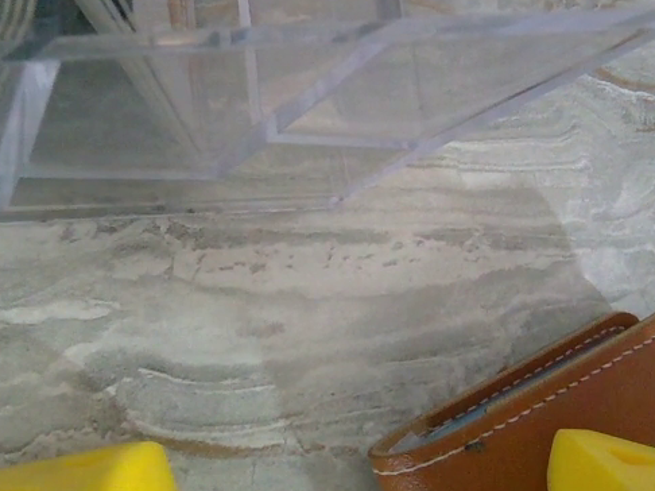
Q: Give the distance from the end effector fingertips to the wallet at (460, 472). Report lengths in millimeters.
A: 20 mm
